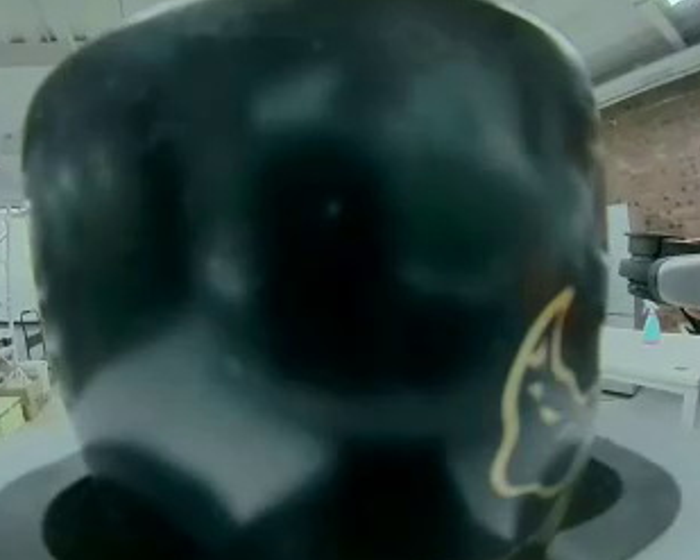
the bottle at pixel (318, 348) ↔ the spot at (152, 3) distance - 2.35 m
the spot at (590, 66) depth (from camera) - 2.28 m
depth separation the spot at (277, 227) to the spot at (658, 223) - 2.10 m
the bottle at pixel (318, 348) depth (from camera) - 0.10 m
